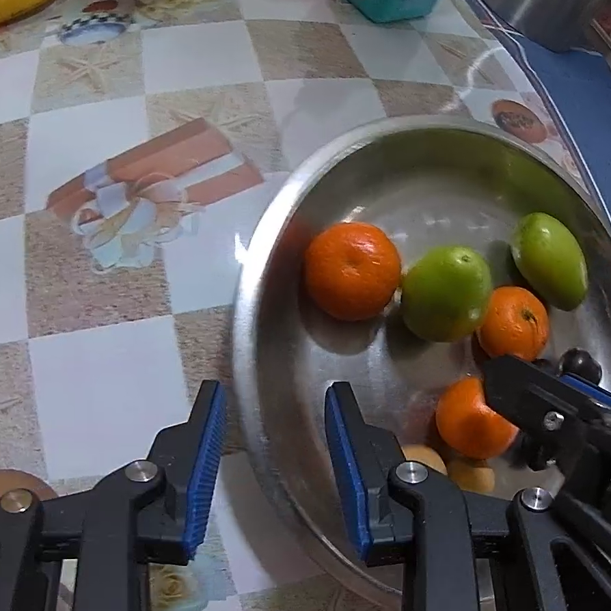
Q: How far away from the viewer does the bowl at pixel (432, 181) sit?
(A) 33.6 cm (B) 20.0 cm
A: (B)
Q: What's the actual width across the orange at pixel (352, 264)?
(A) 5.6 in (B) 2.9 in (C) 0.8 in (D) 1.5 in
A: (D)
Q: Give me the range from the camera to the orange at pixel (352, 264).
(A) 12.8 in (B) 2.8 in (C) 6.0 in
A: (C)
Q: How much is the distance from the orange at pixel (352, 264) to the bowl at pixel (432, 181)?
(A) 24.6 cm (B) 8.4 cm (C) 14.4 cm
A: (B)
